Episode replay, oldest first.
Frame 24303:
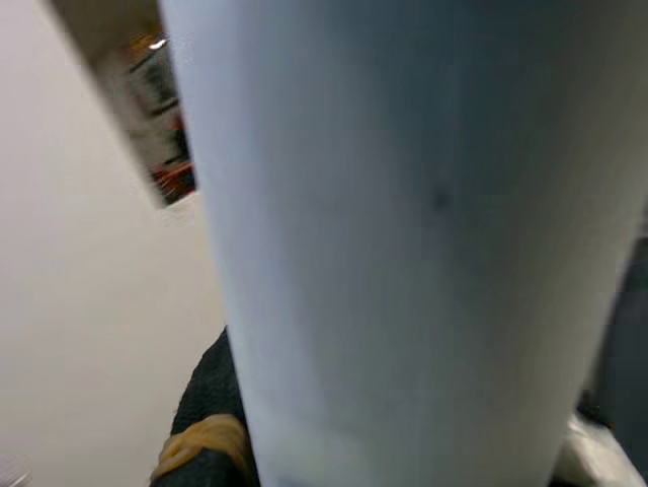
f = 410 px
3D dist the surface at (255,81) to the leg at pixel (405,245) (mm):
26
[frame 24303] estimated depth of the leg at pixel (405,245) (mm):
50
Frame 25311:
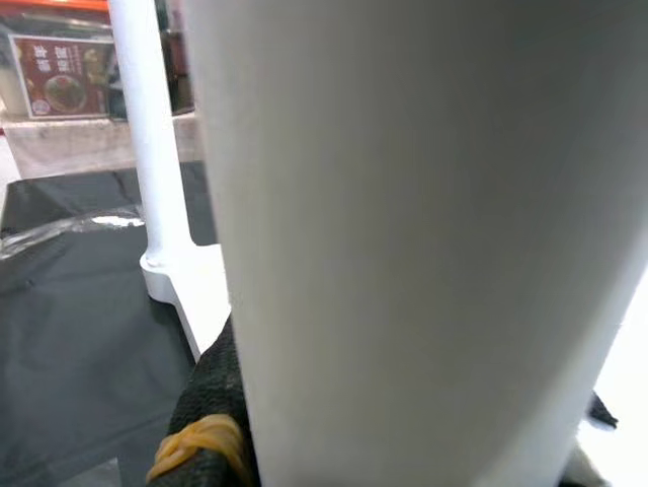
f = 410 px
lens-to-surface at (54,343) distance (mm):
333
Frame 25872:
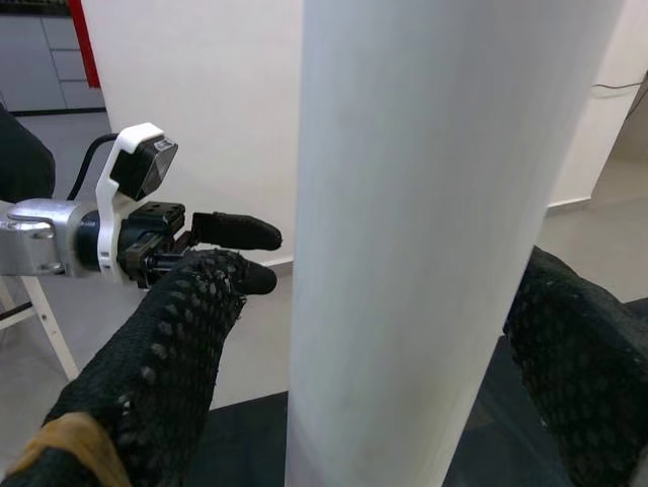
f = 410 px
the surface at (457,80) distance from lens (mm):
56
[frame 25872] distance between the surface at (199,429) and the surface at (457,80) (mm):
70
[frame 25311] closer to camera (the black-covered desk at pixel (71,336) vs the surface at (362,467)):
surface at (362,467)
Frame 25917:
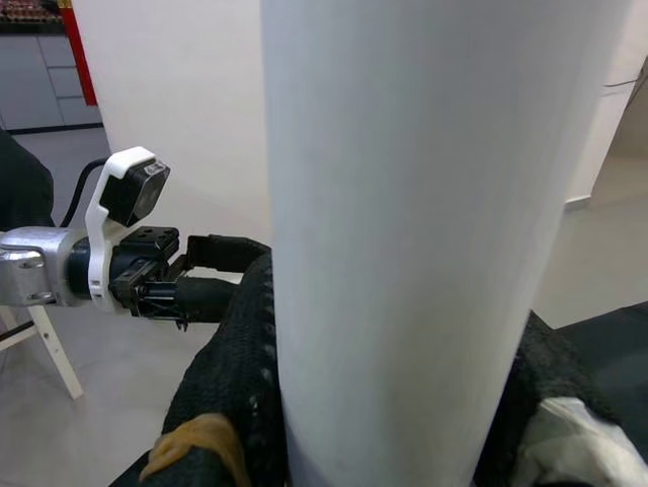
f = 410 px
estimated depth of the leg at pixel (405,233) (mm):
55
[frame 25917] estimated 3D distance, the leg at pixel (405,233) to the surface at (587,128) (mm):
28
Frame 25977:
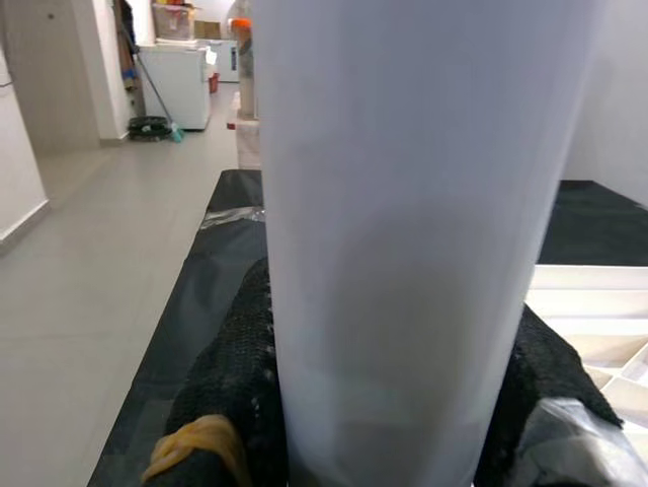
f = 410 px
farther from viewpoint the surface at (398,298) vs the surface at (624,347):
surface at (624,347)
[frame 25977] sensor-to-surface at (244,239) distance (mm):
566
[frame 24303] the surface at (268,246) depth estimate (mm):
56
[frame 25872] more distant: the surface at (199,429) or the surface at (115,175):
surface at (115,175)
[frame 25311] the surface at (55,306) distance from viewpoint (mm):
374
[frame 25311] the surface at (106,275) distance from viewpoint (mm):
422
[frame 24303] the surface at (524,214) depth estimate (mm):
49
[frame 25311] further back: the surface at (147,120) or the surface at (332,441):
surface at (147,120)
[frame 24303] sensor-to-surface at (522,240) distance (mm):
50
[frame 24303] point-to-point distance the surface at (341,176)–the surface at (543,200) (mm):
24
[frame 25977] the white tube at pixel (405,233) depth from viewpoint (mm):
56
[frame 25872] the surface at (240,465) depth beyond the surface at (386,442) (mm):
200
